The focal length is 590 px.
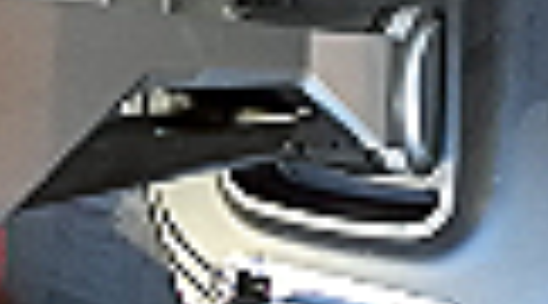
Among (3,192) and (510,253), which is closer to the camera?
(3,192)

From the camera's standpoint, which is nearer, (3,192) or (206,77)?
(3,192)

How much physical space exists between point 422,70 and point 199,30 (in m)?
0.190

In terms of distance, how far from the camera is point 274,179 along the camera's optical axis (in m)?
0.567

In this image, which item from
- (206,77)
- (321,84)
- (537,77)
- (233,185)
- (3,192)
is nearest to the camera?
(3,192)

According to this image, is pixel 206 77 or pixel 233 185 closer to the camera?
pixel 206 77

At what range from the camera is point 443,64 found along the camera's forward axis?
0.416 metres

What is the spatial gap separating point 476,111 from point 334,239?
0.159 metres

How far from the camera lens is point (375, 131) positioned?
37.0 cm

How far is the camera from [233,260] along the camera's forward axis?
560mm

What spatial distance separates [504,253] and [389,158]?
4.74 inches

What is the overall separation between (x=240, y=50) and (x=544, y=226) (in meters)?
0.270

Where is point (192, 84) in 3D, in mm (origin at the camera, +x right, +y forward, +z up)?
(-35, 259, 30)

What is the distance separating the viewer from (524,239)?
1.387 ft

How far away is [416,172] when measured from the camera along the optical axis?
41.6cm

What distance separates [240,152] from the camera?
300mm

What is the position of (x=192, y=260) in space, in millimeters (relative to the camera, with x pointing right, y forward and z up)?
(-78, 595, -104)

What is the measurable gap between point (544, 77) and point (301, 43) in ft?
0.680

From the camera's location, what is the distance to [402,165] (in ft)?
1.321

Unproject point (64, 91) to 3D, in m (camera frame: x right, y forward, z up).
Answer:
(-0.073, 0.209, 0.022)

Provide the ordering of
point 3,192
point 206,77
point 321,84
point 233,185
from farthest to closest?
point 233,185, point 321,84, point 206,77, point 3,192

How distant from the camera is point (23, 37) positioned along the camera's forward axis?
0.639 feet

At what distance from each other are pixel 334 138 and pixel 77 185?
170mm
